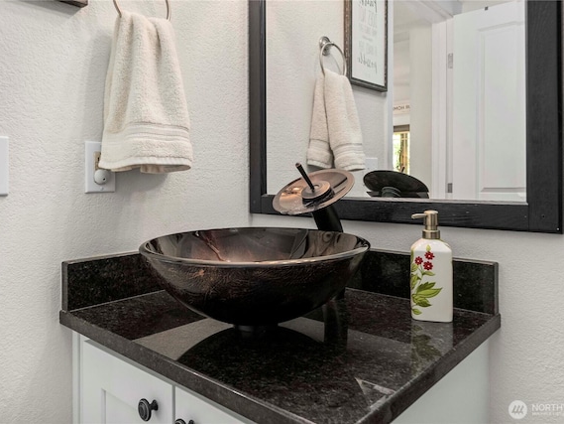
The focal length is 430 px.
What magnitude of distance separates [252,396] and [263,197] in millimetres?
788

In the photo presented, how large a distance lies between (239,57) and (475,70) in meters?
0.69

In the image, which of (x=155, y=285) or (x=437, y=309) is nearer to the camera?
(x=437, y=309)

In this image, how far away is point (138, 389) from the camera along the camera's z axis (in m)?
0.78

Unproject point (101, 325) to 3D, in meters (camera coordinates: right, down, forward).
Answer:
(-0.36, 0.22, 0.86)

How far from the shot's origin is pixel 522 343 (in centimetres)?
87

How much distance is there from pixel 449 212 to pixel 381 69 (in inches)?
16.3

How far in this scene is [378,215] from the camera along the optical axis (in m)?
1.06

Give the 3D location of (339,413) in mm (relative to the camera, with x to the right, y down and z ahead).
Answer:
(69, 243, 523)

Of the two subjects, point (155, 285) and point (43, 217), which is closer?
point (43, 217)

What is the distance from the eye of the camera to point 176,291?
0.72m

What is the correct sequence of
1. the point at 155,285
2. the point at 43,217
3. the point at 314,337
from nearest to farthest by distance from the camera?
the point at 314,337, the point at 43,217, the point at 155,285

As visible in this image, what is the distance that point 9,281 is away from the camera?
879 millimetres

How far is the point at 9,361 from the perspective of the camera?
0.88 meters

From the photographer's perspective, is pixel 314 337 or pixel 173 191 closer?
pixel 314 337

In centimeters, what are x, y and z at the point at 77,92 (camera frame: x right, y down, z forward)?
(-46, -27, 97)

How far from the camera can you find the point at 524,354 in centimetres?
87

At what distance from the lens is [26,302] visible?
2.97 ft

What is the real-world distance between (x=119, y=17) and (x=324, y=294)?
0.77m

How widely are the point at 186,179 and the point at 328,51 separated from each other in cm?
54

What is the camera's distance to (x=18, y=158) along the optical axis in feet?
2.89

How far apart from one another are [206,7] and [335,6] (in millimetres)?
360

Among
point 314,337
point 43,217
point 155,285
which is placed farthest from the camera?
point 155,285
